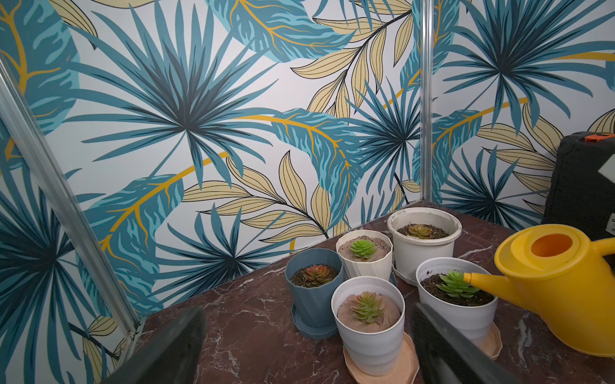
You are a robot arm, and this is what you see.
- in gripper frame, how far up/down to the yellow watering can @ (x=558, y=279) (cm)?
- 11cm down
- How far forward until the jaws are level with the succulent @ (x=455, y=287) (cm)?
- 22cm
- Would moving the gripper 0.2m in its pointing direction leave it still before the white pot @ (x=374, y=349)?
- no
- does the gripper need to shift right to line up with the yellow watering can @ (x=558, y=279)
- yes
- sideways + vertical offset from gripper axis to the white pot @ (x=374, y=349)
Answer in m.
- 0.11m right; 0.28m down
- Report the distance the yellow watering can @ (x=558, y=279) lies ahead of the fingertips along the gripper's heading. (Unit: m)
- 0.12m
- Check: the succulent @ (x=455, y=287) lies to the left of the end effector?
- no
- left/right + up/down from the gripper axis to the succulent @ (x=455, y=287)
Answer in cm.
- 27cm right; 24cm down
